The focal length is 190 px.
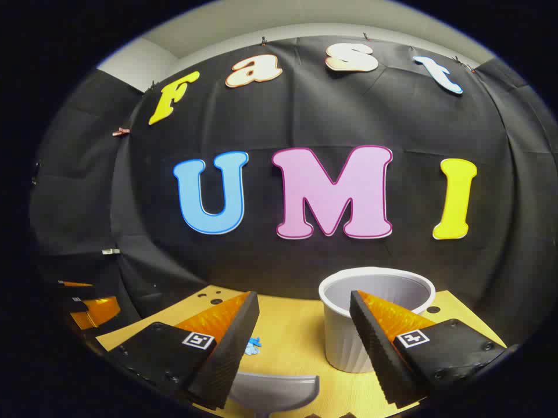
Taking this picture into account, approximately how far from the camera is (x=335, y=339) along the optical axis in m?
0.23

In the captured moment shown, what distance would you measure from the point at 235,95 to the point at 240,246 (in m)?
0.61

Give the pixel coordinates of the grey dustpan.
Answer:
(274, 392)

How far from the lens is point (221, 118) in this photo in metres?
0.57

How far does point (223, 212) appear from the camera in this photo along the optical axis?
1.911ft

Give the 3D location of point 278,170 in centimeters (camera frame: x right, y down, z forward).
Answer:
(-0.2, -12.2, 51.5)

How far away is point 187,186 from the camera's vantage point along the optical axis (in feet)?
2.00

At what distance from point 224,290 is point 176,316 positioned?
27.6cm

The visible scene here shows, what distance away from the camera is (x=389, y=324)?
0.07 m

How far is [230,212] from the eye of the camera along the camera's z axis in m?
0.58

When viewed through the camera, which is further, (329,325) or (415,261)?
(415,261)

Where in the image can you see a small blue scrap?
[253,343]

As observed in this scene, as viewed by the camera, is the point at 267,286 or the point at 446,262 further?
the point at 267,286

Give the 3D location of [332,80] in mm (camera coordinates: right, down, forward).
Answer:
(151, -466, 438)

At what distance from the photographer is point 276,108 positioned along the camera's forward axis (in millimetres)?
503

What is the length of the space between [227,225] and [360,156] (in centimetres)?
46.2

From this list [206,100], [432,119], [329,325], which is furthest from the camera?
[206,100]

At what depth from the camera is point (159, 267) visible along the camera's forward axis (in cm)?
70.2

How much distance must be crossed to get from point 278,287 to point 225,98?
0.81 m
